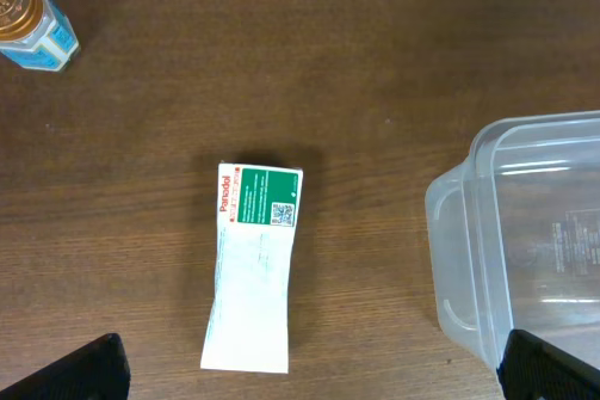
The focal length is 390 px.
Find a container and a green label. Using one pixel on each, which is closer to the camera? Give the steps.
Container: at (449, 215), depth ≈ 27.0 cm
Green label: at (265, 197), depth ≈ 23.2 cm
Depths: 23.2 < 27.0
Closer to the camera: green label
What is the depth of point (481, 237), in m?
0.175
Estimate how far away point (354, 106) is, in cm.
27.4
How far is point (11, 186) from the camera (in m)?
0.250
